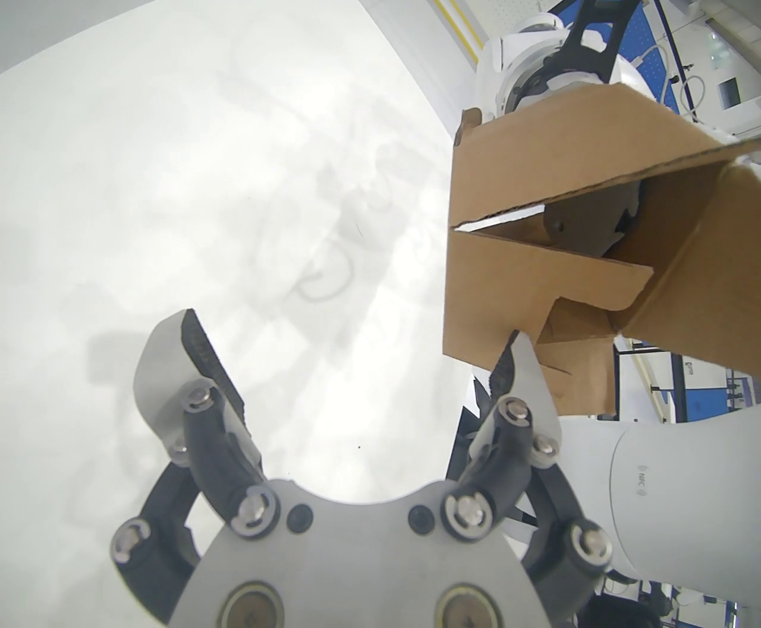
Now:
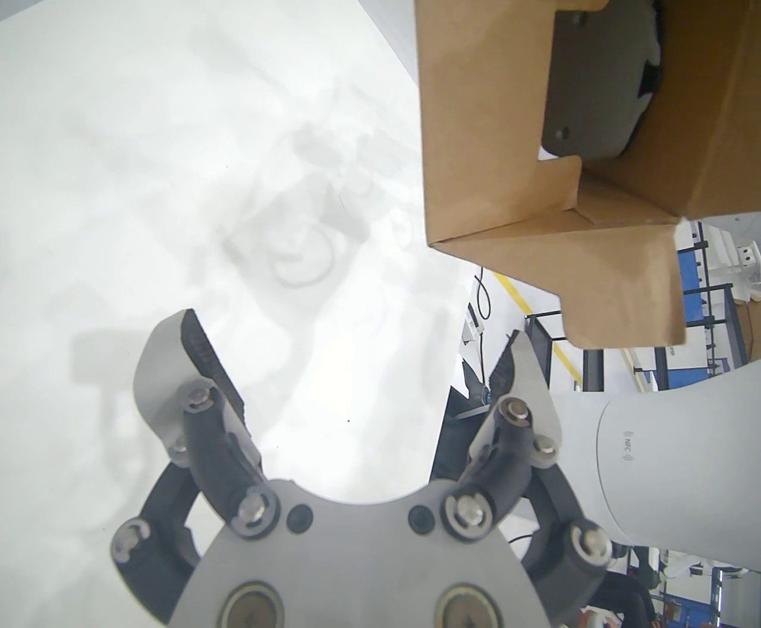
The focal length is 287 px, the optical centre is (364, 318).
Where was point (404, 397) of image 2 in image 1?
[412, 414]
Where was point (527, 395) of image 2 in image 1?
on the gripper
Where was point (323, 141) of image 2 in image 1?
[346, 157]
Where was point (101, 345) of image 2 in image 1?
[121, 347]
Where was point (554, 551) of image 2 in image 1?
on the gripper
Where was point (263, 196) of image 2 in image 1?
[285, 209]
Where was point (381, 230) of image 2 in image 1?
[398, 245]
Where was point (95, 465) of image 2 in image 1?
[106, 462]
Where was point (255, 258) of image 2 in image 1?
[273, 269]
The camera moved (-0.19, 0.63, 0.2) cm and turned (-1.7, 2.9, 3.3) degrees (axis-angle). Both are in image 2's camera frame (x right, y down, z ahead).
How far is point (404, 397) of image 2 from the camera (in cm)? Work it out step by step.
Same point in image 1: (412, 414)
Lens distortion: small
With the camera's turn undone = (412, 414) rotated by (1.7, -2.9, -3.3) degrees = (402, 401)
Disparity in y = 401 - 397 = 4 px, too small to triangulate
Depth by eye ~ 37.9 cm
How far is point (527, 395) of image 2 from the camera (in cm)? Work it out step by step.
Same point in image 1: it moves with the camera, so can't triangulate
Depth by eye ~ 9.1 cm
